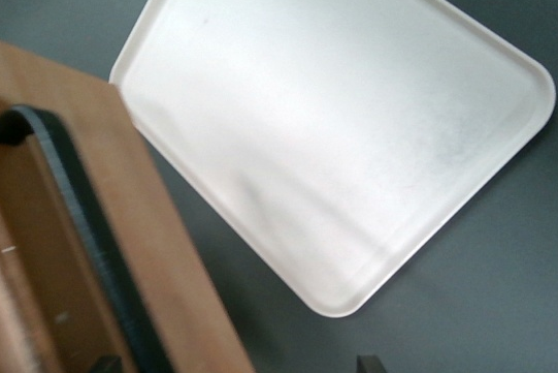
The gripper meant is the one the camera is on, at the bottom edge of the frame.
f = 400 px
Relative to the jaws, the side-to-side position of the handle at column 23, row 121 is 4.1 inches left.
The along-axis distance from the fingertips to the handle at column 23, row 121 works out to 1.8 inches.
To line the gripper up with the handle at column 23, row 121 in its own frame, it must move 3.9 inches up.
